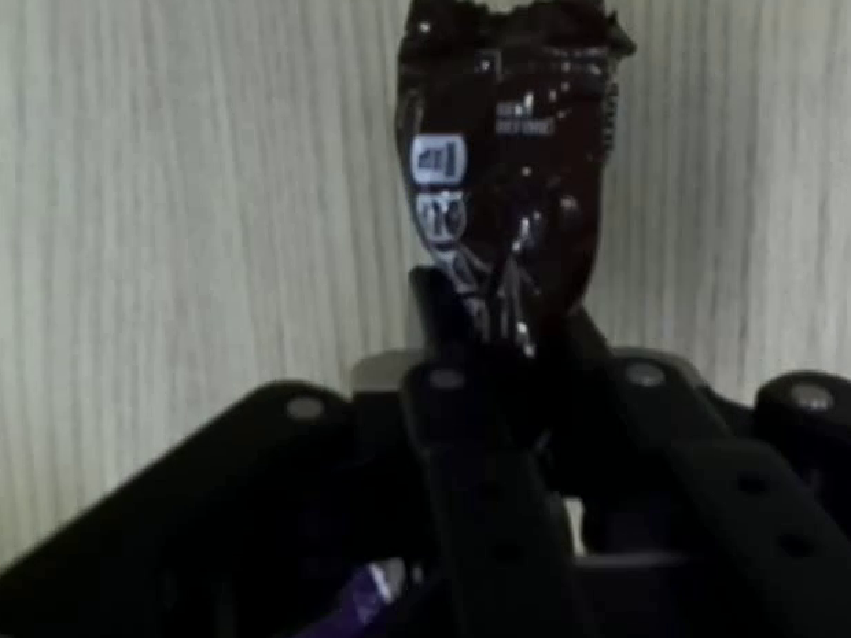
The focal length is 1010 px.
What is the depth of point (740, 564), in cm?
8.7
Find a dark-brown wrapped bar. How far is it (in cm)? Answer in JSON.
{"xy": [512, 155], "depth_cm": 13.5}
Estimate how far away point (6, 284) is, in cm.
24.2
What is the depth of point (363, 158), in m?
0.21
